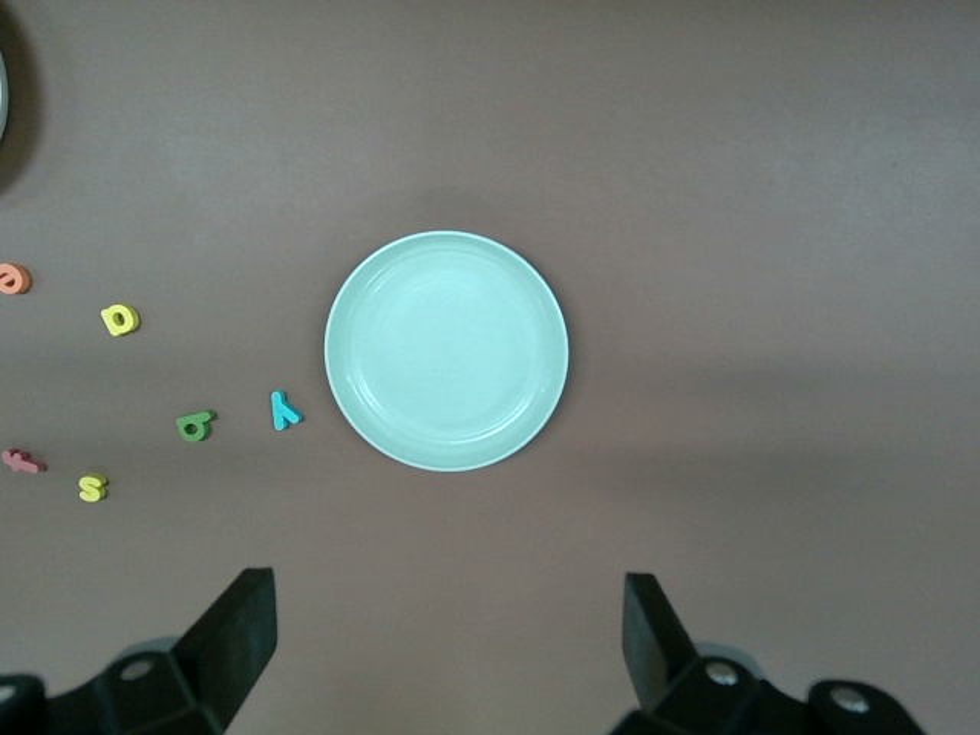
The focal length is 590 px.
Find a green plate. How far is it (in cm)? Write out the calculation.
Position in the image: (447, 340)
Edge pixels: (360, 265), (532, 437)
Size in the image = sqrt((532 - 360)^2 + (437 - 265)^2) = 243 px
Real size: about 19.9 cm
Depth = focal length * real size / size in the image = 590 * 19.9 / 243 = 48.3 cm
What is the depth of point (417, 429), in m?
0.52
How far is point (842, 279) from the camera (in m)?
0.48
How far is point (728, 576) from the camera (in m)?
0.54
